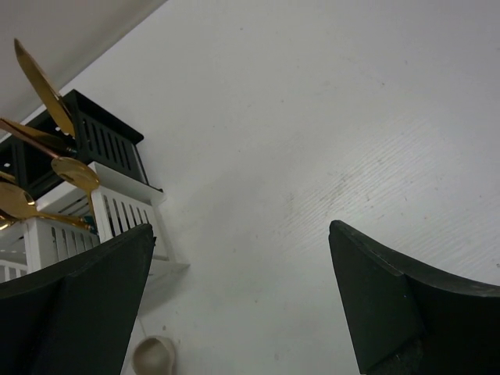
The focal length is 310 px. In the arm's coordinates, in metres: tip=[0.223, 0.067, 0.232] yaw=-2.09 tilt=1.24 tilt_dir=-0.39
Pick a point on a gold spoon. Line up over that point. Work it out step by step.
Gold spoon: at (16, 202)
Where the gripper would land: (318, 268)
Gap right in the image ~ -0.268 m
Gap up in the image ~ 0.062 m
Image right, in the arm's axes = (cos(yaw), sin(yaw)) = (cos(-2.09), sin(-2.09)) = (-0.496, -0.868)
Image up, in the arm's axes = (-sin(yaw), cos(yaw)) = (0.868, -0.496)
Move = gap right * image right + gap up * image up = -0.268 * (-0.496, -0.868) + 0.062 * (0.868, -0.496) = (0.187, 0.202) m
Target = tip + move = (0.223, 0.067) + (0.187, 0.202) = (0.410, 0.269) m
Distance to move = sqrt(0.187**2 + 0.202**2) = 0.275 m
Already lined up (within 0.02 m)? 0.275 >= 0.02, so no
